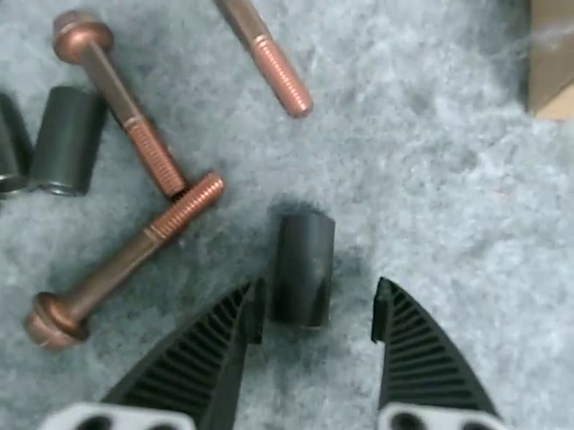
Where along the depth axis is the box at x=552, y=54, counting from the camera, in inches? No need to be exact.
5 inches, roughly.
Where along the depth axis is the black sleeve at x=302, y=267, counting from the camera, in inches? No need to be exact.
5 inches, roughly.
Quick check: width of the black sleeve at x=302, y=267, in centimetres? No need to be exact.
2 centimetres, roughly.
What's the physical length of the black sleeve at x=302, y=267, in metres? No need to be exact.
My estimate is 0.04 metres.
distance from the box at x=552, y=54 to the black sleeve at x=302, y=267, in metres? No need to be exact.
0.10 metres or so.
